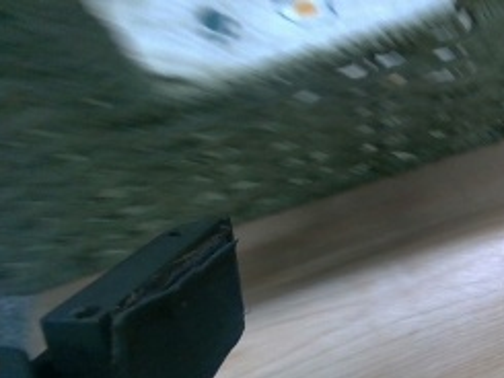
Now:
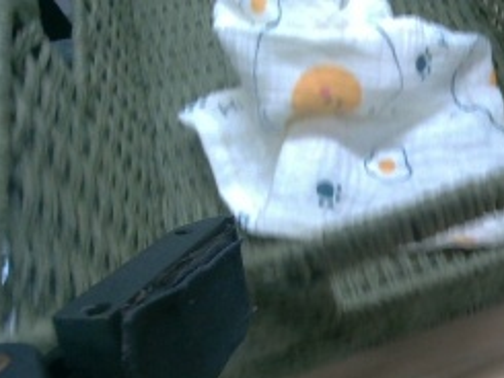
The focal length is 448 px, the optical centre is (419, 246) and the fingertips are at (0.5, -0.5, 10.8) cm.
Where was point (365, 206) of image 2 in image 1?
[273, 49]
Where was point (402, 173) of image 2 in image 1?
[325, 17]
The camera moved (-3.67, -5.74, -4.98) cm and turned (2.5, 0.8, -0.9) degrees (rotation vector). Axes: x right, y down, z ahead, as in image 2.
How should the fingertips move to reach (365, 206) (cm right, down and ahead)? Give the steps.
Match in image 1: (273, 49)
Lens distortion: small
Corrected for the turn = (273, 49) rotated by (-2.5, -0.8, 0.9) degrees = (272, 69)
Shift in y = 69 - 206 = -137 px
Pixels from centre = 69 - 246 = -177 px
Depth = (focal length · move down - pixels from centre · move ahead) / shift = (448 · (-5.74) - (-177) · (-4.98)) / (-137) = (-2571.52 - 881.46) / (-137) = -3452.98 / (-137) = 25.2 cm
Right of the camera = (x - centre x) · depth / focal length = (365 - 419) · 25.2 / 448 = -3.0 cm
Down from the camera = (y - centre y) · depth / focal length = (206 - 246) · 25.2 / 448 = -2.2 cm
From the fingertips = (right, down, depth) - fingertips = (-3.0, -2.2, 25.2) - (0.5, -0.5, 10.8) = (-3.5, -1.7, 14.4) cm
Would the fingertips close on that exact spot? no
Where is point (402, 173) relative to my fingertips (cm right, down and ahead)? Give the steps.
Match in image 1: (325, 17)
Lens distortion: small
Corrected for the turn = (325, 17) rotated by (-2.5, -0.8, 0.9) degrees = (324, 39)
Shift in y = 39 - 173 = -134 px
Pixels from centre = 39 - 246 = -207 px
Depth = (focal length · move down - pixels from centre · move ahead) / shift = (448 · (-5.74) - (-207) · (-4.98)) / (-134) = (-2571.52 - 1030.86) / (-134) = -3602.38 / (-134) = 26.9 cm
Right of the camera = (x - centre x) · depth / focal length = (402 - 419) · 26.9 / 448 = -1.0 cm
Down from the camera = (y - centre y) · depth / focal length = (173 - 246) · 26.9 / 448 = -4.4 cm
From the fingertips = (right, down, depth) - fingertips = (-1.0, -4.4, 26.9) - (0.5, -0.5, 10.8) = (-1.5, -3.9, 16.1) cm
Would the fingertips close on that exact spot? no
